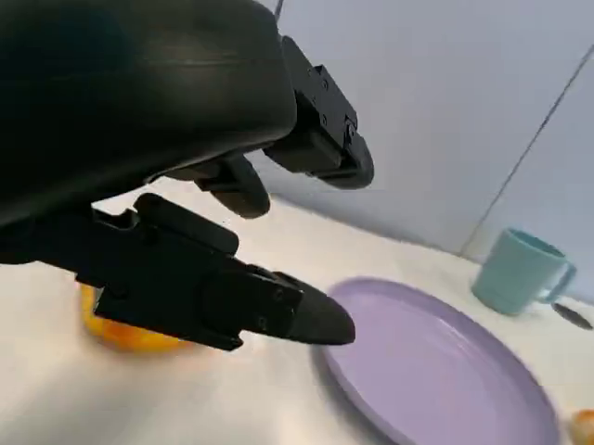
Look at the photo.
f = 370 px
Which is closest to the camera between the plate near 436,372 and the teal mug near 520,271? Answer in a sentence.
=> Of the two, the plate near 436,372 and the teal mug near 520,271, the one nearest the camera is the plate.
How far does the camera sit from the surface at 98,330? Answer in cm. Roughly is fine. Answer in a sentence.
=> The camera is separated from the surface at 98,330 by 23 centimeters.
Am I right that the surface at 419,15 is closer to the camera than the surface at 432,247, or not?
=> Yes
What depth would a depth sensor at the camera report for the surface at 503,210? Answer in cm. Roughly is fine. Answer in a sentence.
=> The range from the camera to the surface at 503,210 is 53 centimeters.
